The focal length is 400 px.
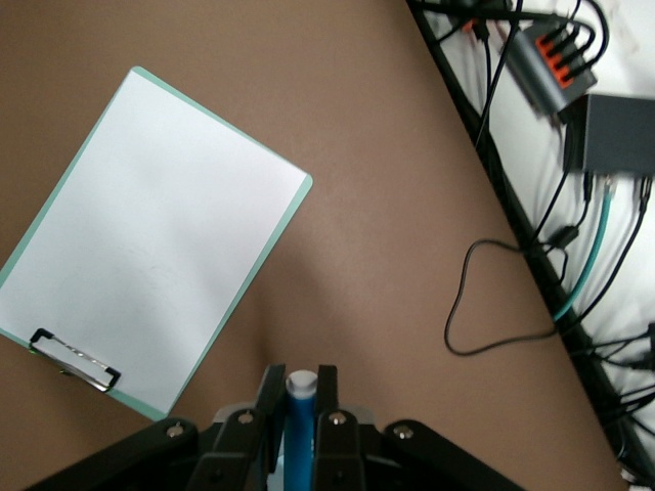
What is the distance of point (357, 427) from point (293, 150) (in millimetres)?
347

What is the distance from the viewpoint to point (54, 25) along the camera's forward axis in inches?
15.82

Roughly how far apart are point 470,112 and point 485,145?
4.2 cm

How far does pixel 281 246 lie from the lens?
423mm

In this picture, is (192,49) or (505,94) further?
(505,94)

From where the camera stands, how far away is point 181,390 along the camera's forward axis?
0.418 meters

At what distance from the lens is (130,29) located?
40.7 cm

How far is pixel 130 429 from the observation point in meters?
0.418

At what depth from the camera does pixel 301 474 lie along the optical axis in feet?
0.525

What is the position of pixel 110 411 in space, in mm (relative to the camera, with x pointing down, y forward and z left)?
(174, 415, 233)

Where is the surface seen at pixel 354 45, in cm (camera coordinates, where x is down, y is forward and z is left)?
(-21.8, 42.5, -2.6)

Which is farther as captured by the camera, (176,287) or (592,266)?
(592,266)

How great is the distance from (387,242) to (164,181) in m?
0.245

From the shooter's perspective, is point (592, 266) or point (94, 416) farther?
point (592, 266)

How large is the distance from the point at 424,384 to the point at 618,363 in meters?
0.239

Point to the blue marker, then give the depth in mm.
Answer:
(299,429), 156 mm

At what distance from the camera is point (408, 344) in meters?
0.435

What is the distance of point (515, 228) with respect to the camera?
1.470ft
